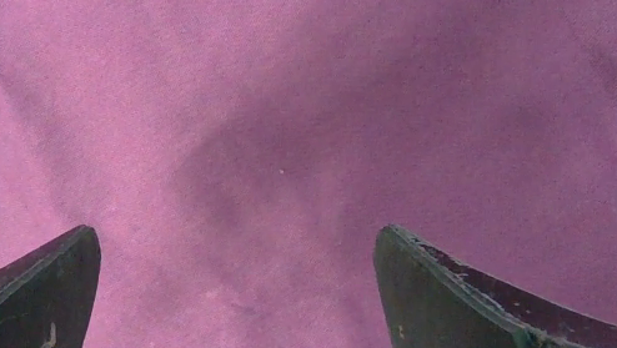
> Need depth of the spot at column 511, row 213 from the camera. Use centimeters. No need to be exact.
About 19 cm from the camera.
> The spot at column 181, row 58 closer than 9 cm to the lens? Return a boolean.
false
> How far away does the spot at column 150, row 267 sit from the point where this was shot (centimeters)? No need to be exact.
I'd estimate 20 cm.
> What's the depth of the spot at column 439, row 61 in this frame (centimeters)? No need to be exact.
About 19 cm from the camera.
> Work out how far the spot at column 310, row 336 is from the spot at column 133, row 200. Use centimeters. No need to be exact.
roughly 8 cm
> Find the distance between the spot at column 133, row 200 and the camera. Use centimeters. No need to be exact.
Looks like 20 cm.
